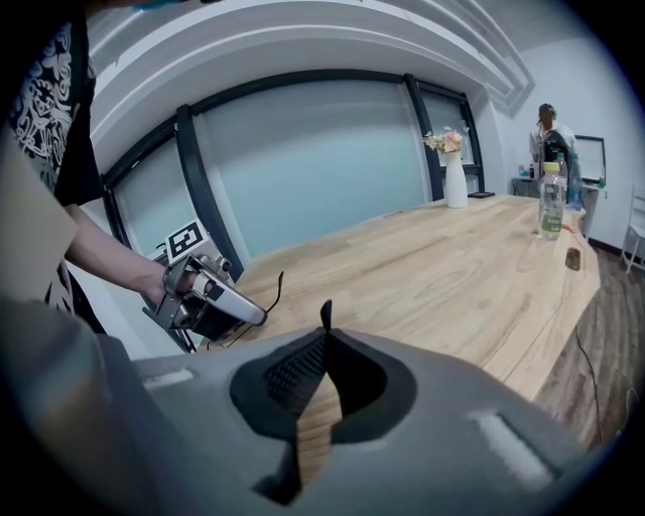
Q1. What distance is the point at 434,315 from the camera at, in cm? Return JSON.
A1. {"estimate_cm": 15.8}

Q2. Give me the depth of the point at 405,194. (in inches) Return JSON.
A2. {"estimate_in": 43.4}

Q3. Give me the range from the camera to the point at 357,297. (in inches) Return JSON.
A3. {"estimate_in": 9.4}

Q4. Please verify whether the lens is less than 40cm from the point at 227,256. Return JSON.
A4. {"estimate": false}

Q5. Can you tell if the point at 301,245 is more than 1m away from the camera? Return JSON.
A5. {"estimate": false}

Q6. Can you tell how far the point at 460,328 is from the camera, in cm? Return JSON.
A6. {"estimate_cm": 12.9}

